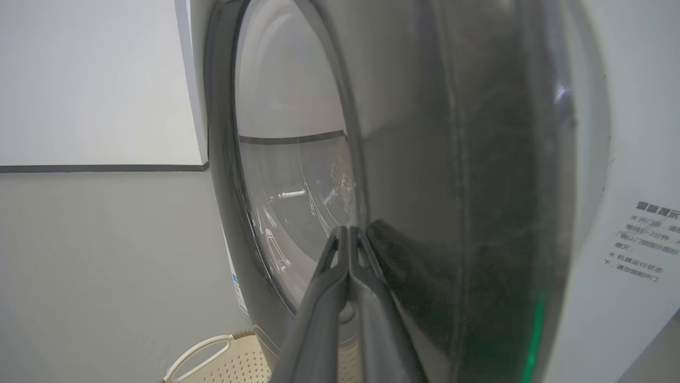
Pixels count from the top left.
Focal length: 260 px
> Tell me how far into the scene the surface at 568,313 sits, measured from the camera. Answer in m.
0.167
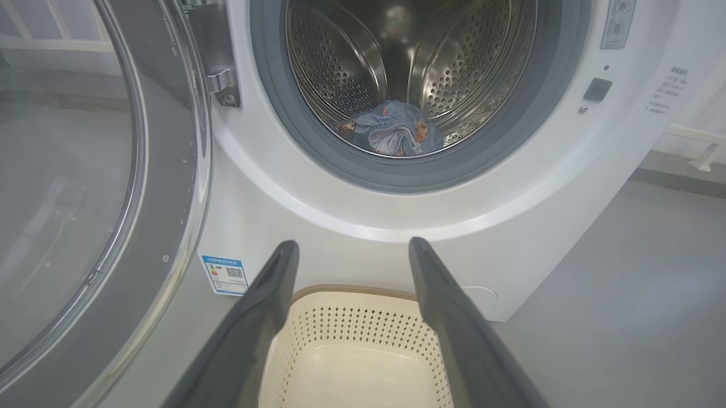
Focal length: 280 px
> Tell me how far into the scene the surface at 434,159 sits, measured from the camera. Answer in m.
0.373
